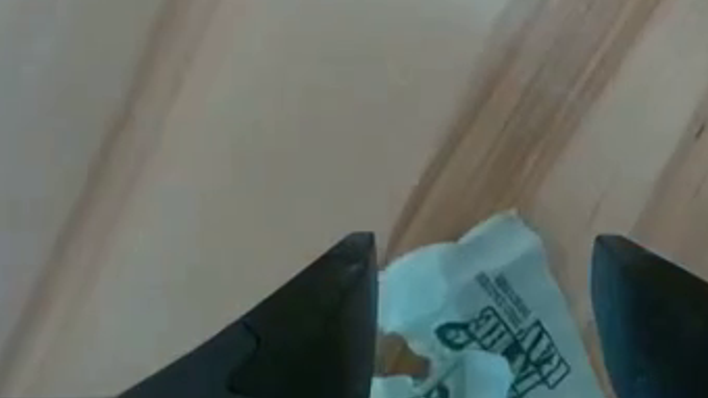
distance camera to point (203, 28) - 12.0 centimetres
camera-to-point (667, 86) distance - 12.5 centimetres
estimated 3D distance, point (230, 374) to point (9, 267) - 7.8 centimetres
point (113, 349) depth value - 13.0 centimetres
